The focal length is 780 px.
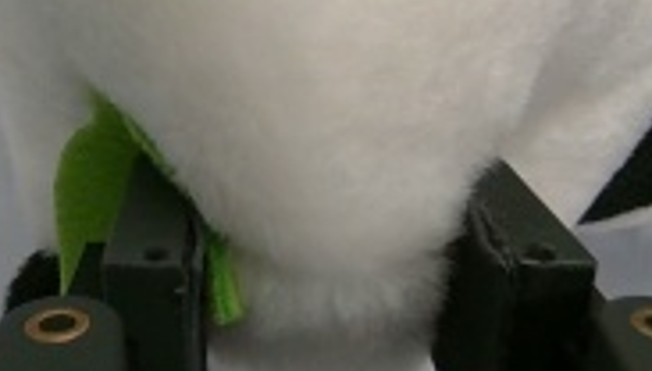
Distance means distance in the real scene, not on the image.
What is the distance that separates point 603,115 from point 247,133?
5.2cm

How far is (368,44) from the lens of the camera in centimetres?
8.4

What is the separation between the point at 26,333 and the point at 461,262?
46 millimetres

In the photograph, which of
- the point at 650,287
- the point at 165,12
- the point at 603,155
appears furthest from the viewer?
the point at 650,287

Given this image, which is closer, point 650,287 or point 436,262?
point 436,262

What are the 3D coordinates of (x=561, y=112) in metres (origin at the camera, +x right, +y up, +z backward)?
(0.029, 0.009, -0.099)

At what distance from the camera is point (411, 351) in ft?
0.31

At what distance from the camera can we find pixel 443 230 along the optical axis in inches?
3.45

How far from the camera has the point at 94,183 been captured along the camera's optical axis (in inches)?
3.69

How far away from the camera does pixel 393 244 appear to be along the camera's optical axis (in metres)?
0.09

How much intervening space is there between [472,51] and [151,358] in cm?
4.3

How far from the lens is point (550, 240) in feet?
0.26

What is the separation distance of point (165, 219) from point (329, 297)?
2.1cm

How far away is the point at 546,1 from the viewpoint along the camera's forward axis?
8.9 centimetres

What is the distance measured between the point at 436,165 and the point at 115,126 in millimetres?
38

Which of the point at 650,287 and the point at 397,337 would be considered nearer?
the point at 397,337

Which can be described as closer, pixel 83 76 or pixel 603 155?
pixel 83 76

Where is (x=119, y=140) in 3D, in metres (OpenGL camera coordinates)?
(-0.025, 0.005, -0.093)

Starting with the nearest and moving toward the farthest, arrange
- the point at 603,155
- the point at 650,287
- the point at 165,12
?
the point at 165,12 → the point at 603,155 → the point at 650,287

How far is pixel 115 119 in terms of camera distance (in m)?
0.09

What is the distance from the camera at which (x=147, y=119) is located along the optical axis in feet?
0.27

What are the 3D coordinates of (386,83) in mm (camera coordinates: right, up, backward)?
(6, 10, -75)

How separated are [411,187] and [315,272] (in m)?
0.01
